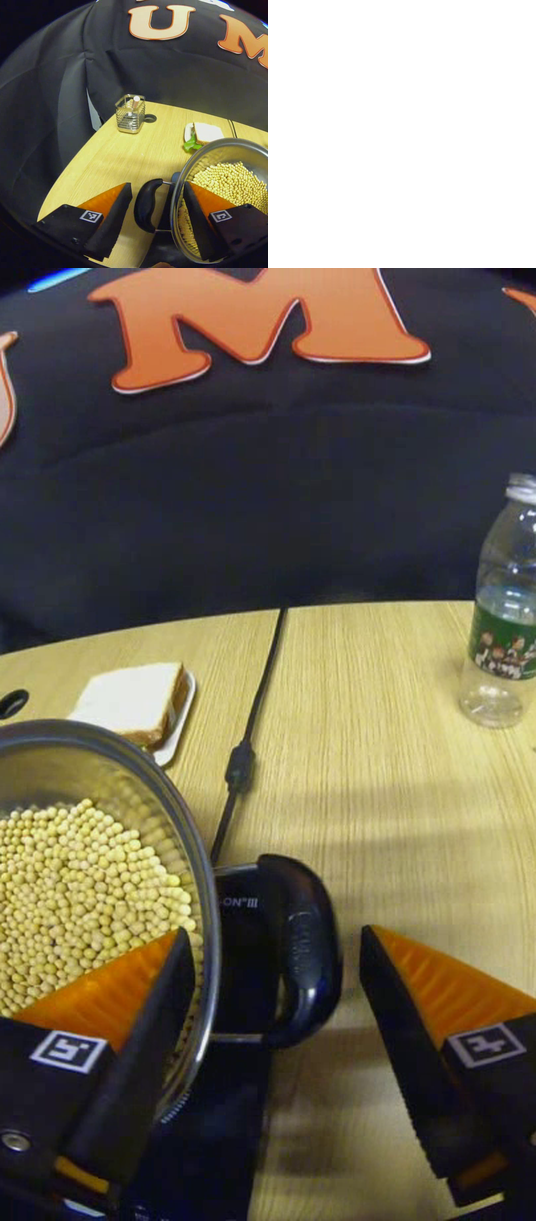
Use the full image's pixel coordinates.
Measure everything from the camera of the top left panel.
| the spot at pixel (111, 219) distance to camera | 7.5 centimeters |
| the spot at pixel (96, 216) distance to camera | 7.0 centimeters |
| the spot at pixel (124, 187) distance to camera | 14.2 centimeters |
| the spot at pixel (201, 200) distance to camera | 8.8 centimeters |
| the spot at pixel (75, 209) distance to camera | 7.5 centimeters |
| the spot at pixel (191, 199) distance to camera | 9.8 centimeters |
